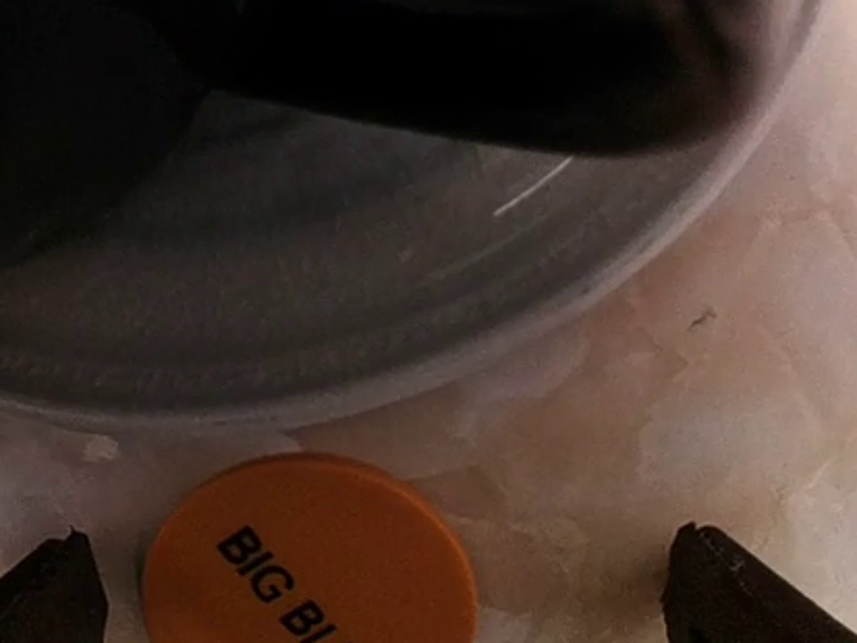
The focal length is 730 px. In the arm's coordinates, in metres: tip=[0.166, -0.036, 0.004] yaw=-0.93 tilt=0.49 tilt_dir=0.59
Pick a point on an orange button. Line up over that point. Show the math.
Orange button: at (312, 590)
Spot straight below the gripper: (380, 581)
Offset right in the picture ~ -0.010 m
Offset up in the picture ~ -0.001 m
Picture right, in the arm's axes = (cos(yaw), sin(yaw)) = (cos(-0.93), sin(-0.93)) = (0.598, -0.802)
Picture up, in the arm's axes = (-sin(yaw), cos(yaw)) = (0.802, 0.598)
Move = offset right * picture right + offset up * picture up = -0.010 * (0.598, -0.802) + (-0.001) * (0.802, 0.598) = (-0.007, 0.007) m
Target = tip + move = (0.166, -0.036) + (-0.007, 0.007) = (0.159, -0.029) m
Distance to move = sqrt((-0.007)**2 + 0.007**2) = 0.010 m
Lined up to begin with (within 0.02 m)? 0.010 < 0.02, so yes
